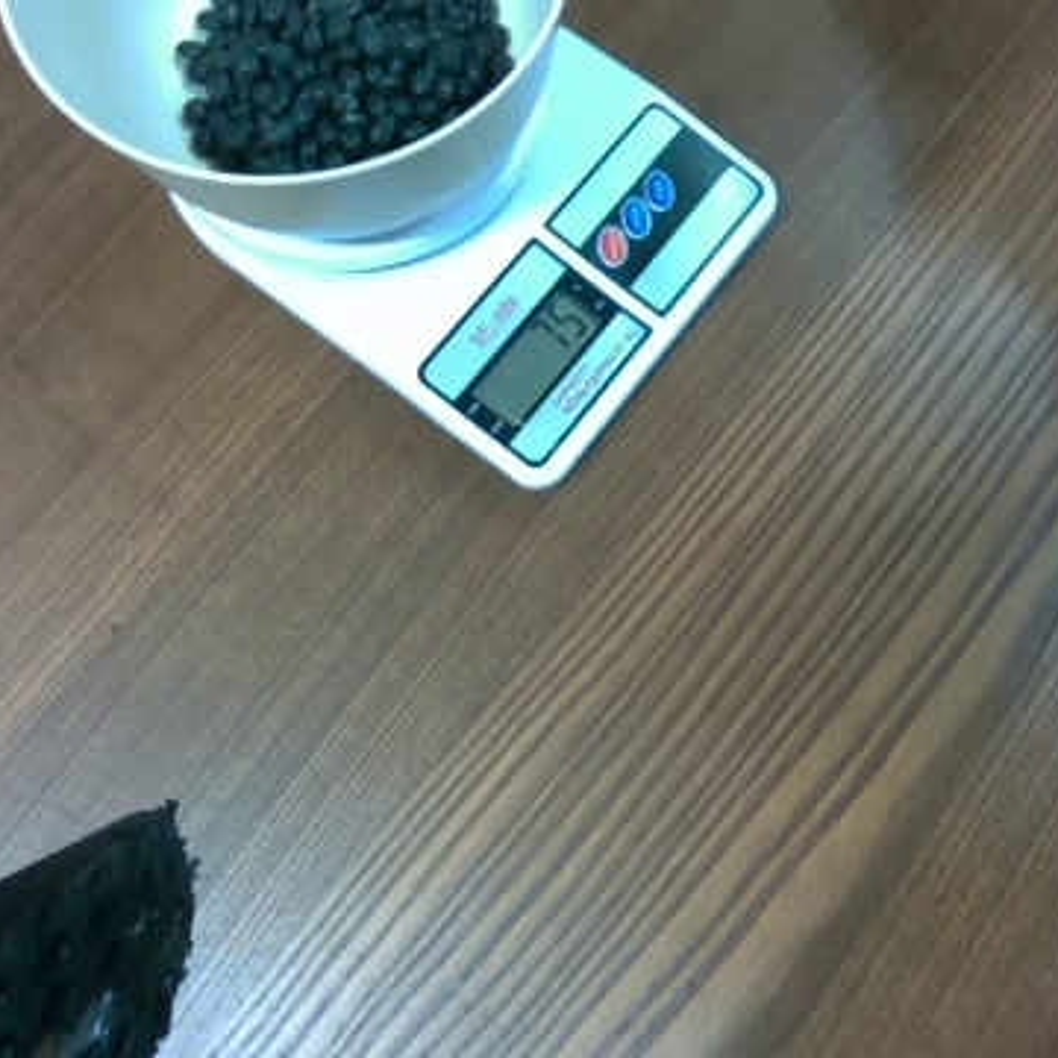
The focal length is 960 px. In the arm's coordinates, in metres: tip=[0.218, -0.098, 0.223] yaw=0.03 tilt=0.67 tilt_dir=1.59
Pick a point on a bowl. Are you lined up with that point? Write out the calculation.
Bowl: at (95, 45)
Going straight down, the gripper lands at: (647, 778)
Error right in the picture ~ -0.177 m
Error up in the picture ~ 0.224 m
Picture right, in the arm's axes = (cos(yaw), sin(yaw)) = (cos(0.03), sin(0.03)) = (1.000, 0.030)
Picture up, in the arm's axes = (-sin(yaw), cos(yaw)) = (-0.030, 1.000)
Move = error right * picture right + error up * picture up = -0.177 * (1.000, 0.030) + 0.224 * (-0.030, 1.000) = (-0.184, 0.219) m
New position = tip + move = (0.218, -0.098) + (-0.184, 0.219) = (0.034, 0.121) m
Length of the move = sqrt((-0.184)**2 + 0.219**2) = 0.286 m
Lined up (within 0.02 m)? 0.286 >= 0.02, so no
